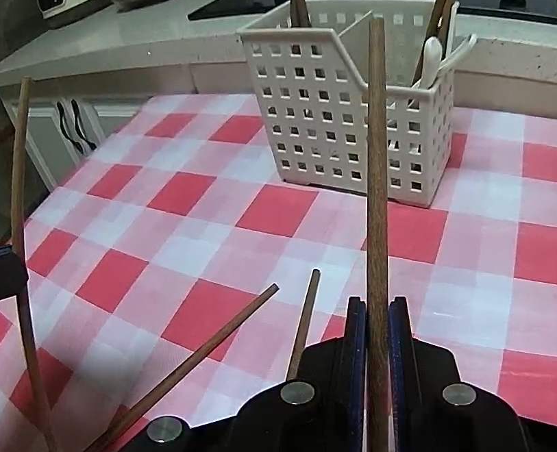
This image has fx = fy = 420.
From the viewpoint of this photo, the surface at (318, 174) is 35.8 centimeters away.
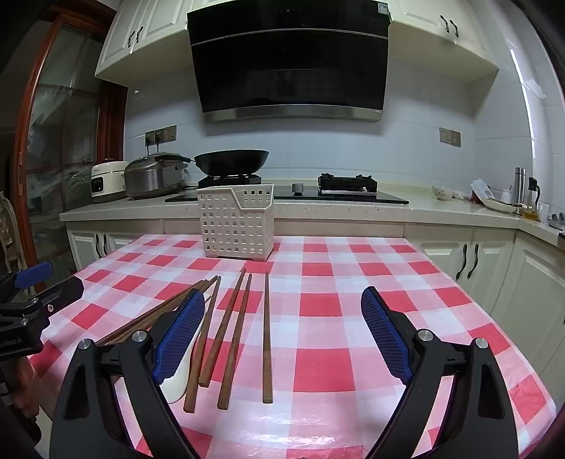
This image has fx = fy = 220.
From the viewpoint of this photo, the surface at (340, 410) is 13.0 centimeters away.
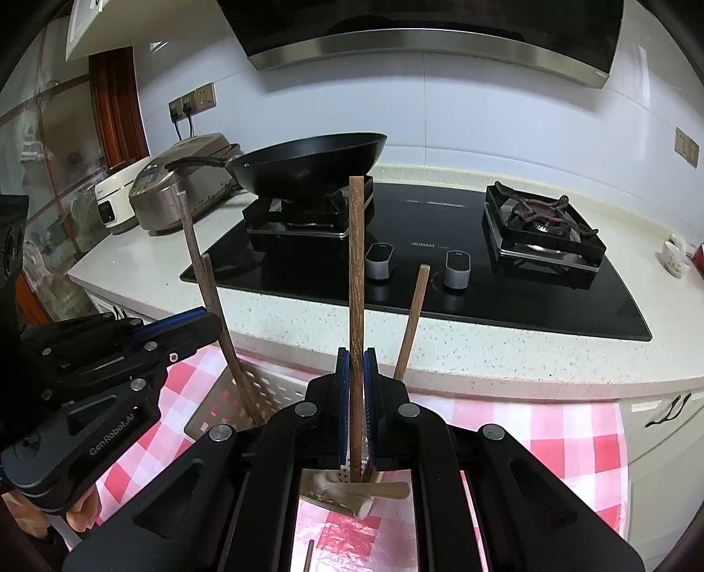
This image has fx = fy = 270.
From the viewpoint of this photo, the surface at (378, 510) is 22.1 centimeters away.
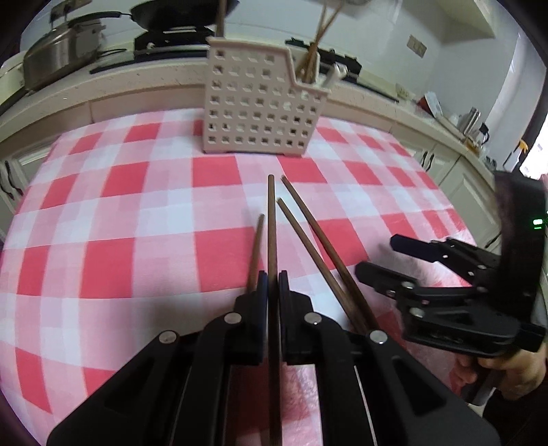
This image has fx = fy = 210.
From the viewpoint of this photo, the surface at (244, 383) is 11.5 centimeters away.
